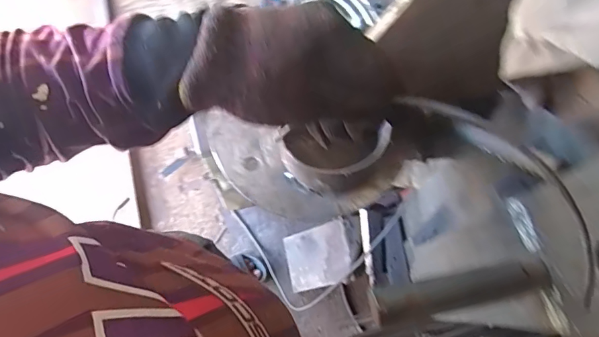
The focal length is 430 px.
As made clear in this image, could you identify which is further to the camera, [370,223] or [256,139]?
[370,223]

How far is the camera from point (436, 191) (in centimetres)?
89.3

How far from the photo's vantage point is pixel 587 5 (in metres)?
0.250

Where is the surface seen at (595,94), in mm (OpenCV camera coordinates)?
(230, -57, 337)

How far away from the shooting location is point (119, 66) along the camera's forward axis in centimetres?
25.5

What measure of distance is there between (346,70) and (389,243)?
712 mm

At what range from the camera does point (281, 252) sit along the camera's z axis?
1.306m

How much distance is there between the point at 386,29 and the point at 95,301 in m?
0.364

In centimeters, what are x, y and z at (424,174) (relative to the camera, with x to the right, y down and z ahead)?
(26.2, 1.3, 90.7)

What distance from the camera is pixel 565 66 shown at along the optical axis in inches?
12.04

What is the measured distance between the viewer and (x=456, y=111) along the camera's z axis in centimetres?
27.3

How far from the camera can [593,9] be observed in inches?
9.76

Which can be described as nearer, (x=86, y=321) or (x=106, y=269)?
(x=86, y=321)

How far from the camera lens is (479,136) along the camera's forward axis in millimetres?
426

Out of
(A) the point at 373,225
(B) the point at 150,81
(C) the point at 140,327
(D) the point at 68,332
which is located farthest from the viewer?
(A) the point at 373,225

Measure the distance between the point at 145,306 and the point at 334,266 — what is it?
894mm

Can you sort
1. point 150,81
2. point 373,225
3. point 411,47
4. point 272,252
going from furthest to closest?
1. point 272,252
2. point 373,225
3. point 411,47
4. point 150,81

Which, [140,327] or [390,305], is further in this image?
[390,305]

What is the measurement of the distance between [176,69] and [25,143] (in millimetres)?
134

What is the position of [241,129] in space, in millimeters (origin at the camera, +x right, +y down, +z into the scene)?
(-70, -46, 520)

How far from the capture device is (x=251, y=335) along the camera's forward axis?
30.0cm

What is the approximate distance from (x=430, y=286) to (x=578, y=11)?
24.4cm

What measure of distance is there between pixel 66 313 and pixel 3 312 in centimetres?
2.5
